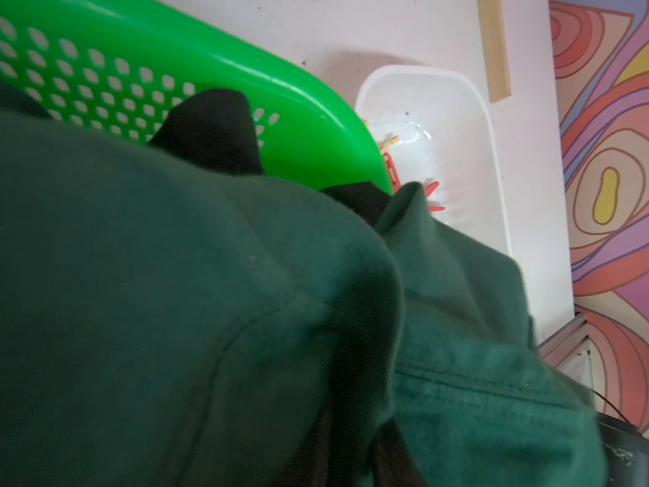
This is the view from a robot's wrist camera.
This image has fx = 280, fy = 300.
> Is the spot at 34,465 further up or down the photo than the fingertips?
Down.
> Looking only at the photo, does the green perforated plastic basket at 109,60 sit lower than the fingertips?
No.
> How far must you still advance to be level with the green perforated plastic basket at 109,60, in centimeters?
5.4 cm.
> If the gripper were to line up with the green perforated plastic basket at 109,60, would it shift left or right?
Left.
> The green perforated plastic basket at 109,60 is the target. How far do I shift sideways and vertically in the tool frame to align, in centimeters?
8.5 cm to the left, 9.8 cm up.
